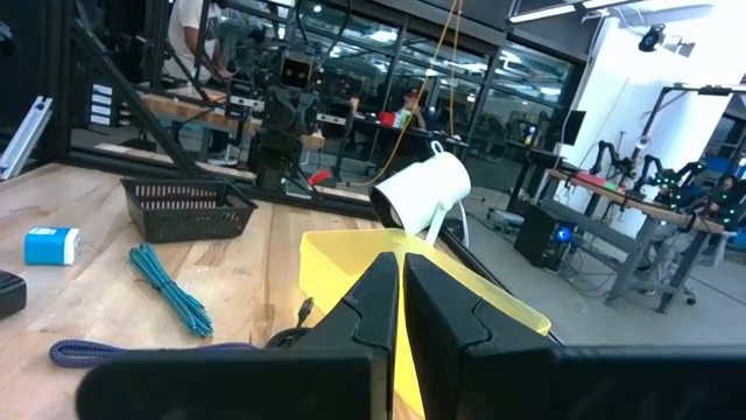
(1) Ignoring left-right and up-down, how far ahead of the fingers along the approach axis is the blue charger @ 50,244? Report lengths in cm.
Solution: 24.5 centimetres
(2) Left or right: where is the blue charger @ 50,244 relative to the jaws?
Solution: Left
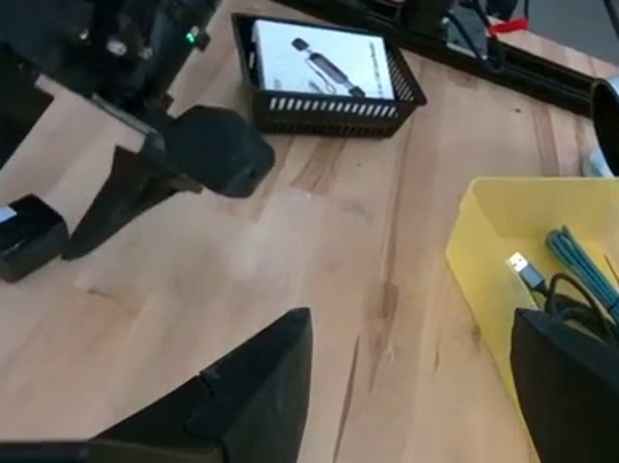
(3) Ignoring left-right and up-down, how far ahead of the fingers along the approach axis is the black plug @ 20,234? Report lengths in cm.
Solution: 17.2 centimetres
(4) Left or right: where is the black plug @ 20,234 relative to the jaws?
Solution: Left
